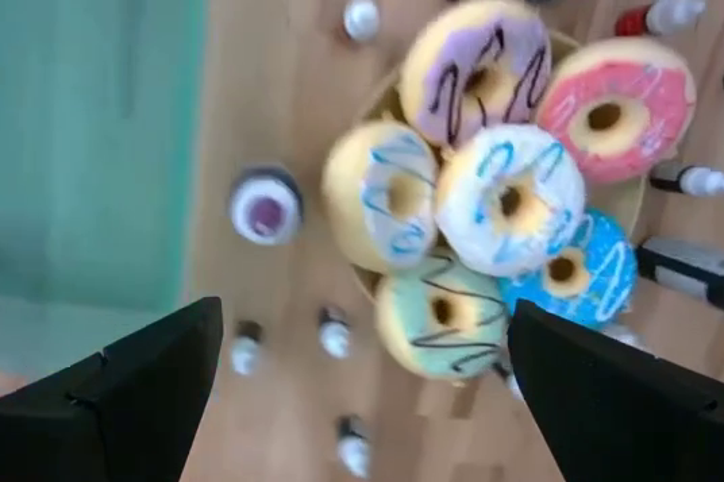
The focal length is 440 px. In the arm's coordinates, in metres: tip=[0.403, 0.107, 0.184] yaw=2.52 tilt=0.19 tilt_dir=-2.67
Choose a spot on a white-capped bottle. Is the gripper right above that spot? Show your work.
White-capped bottle: pixel (685, 180)
Spot straight below the gripper: (332, 240)
Gap right in the picture ≈ 0.230 m
Gap up in the picture ≈ 0.029 m
Picture right, in the arm's axes = (cos(yaw), sin(yaw)) = (cos(2.52), sin(2.52)) = (-0.813, 0.582)
Picture up, in the arm's axes = (-sin(yaw), cos(yaw)) = (-0.582, -0.813)
Move = gap right * picture right + gap up * picture up = 0.230 * (-0.813, 0.582) + 0.029 * (-0.582, -0.813) = (-0.204, 0.110) m
New position = tip + move = (0.403, 0.107) + (-0.204, 0.110) = (0.199, 0.217) m
Distance to move = sqrt((-0.204)^2 + 0.110^2) = 0.232 m
Lined up (within 0.02 m)? 0.232 >= 0.02, so no
